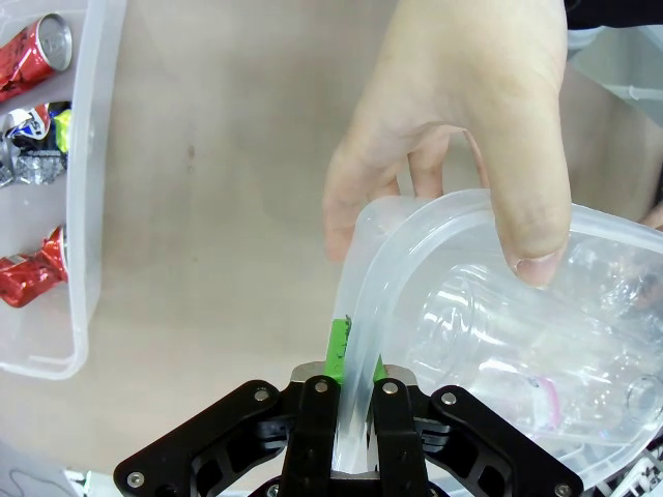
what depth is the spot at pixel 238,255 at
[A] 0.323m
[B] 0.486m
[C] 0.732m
A
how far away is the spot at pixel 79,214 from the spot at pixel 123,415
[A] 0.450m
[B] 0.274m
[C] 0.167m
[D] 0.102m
B
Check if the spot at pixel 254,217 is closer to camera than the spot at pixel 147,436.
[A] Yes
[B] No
A
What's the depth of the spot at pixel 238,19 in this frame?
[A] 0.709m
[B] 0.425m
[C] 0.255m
C
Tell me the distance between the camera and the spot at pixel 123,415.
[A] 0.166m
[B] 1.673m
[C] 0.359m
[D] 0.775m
C
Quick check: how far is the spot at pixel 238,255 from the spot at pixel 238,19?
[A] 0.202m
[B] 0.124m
A
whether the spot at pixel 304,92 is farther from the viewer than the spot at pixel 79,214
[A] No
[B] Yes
B
